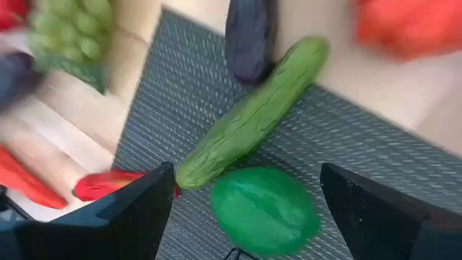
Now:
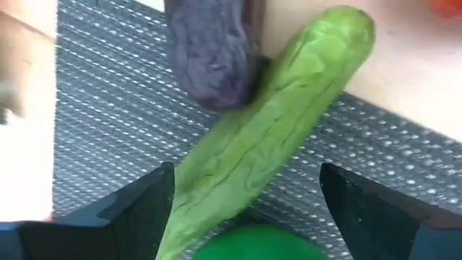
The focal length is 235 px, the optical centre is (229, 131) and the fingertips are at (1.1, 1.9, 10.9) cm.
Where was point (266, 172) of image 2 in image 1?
[268, 122]
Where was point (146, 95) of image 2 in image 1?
[200, 82]
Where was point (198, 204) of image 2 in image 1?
[227, 139]
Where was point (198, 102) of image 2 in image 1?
[236, 78]
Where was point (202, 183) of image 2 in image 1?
[231, 126]
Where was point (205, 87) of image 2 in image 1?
[242, 68]
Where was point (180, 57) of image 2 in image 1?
[232, 52]
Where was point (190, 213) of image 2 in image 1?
[221, 146]
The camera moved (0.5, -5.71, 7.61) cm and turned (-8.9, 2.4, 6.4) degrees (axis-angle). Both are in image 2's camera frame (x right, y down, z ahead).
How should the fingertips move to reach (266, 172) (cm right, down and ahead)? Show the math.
Match in image 1: (268, 122)
Lens distortion: small
Without the rotation = (268, 122) rotated by (8.9, -2.4, -6.4) degrees = (255, 81)
Shift in y = 81 - 172 = -91 px
Pixels from centre = 81 - 131 = -50 px
Depth = (focal length × move down - pixels from centre × move ahead) / shift = (235 × (-5.71) - (-50) × 7.61) / (-91) = (-1341.85 - (-380.5)) / (-91) = -961.35 / (-91) = 10.6 cm
Right of the camera = (x - centre x) × depth / focal length = (266 - 229) × 10.6 / 235 = 1.7 cm
Down from the camera = (y - centre y) × depth / focal length = (172 - 131) × 10.6 / 235 = 1.8 cm
Offset = (right, down, depth) - fingertips = (1.7, 1.8, 10.6) - (1.1, 1.9, 10.9) = (0.6, -0.1, -0.3) cm
Between the fingers? yes
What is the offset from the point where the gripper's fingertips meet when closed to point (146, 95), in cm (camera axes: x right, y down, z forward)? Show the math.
Match in image 1: (200, 82)
Lens distortion: small
Without the rotation = (200, 82) rotated by (8.9, -2.4, -6.4) degrees = (181, 46)
Shift in y = 46 - 95 = -49 px
Pixels from centre = 46 - 131 = -85 px
Depth = (focal length × move down - pixels from centre × move ahead) / shift = (235 × (-5.71) - (-85) × 7.61) / (-49) = (-1341.85 - (-646.85)) / (-49) = -695 / (-49) = 14.2 cm
Right of the camera = (x - centre x) × depth / focal length = (146 - 229) × 14.2 / 235 = -5.0 cm
Down from the camera = (y - centre y) × depth / focal length = (95 - 131) × 14.2 / 235 = -2.2 cm
Offset = (right, down, depth) - fingertips = (-5.0, -2.2, 14.2) - (1.1, 1.9, 10.9) = (-6.1, -4.1, 3.3) cm
Between the fingers? no
